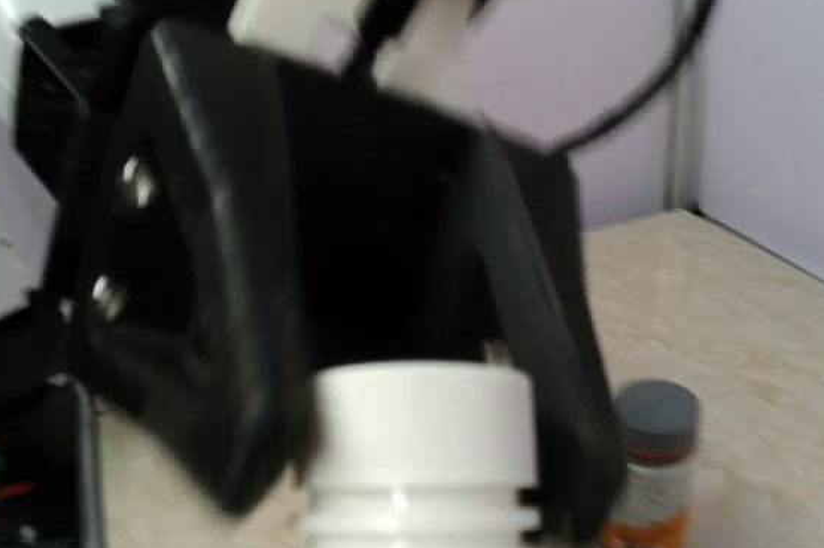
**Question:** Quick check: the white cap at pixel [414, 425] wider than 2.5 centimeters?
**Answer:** no

